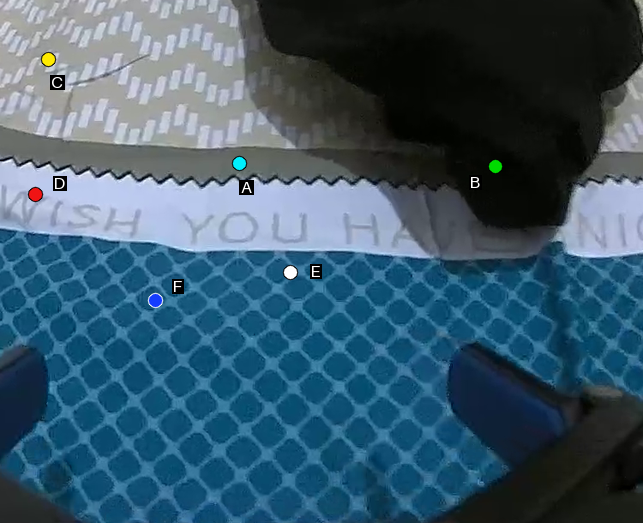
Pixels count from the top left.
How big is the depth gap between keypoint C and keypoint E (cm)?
about 5.8 centimetres
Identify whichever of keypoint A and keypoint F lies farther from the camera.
keypoint A
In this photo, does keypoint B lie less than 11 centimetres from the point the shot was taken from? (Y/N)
N
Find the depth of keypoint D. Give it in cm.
about 26.5 centimetres
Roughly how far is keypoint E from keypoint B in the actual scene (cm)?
about 9.1 centimetres
